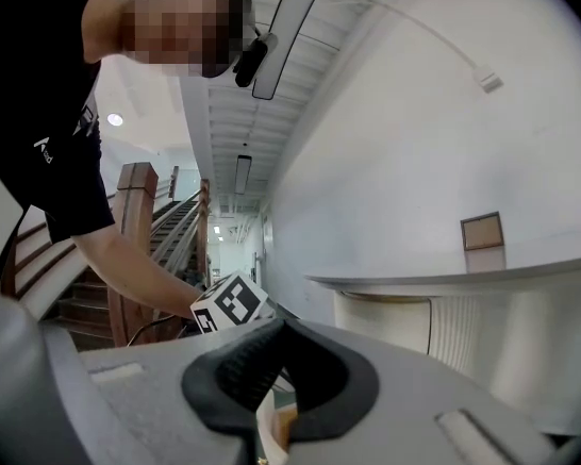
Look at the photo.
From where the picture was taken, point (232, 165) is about 9.2 ft away.
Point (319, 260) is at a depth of 4.8 ft.
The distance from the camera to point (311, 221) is 5.4 ft.
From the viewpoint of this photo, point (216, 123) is 6.0 ft away.
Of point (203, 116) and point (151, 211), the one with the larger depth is point (203, 116).
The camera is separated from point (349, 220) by 3.6 ft.
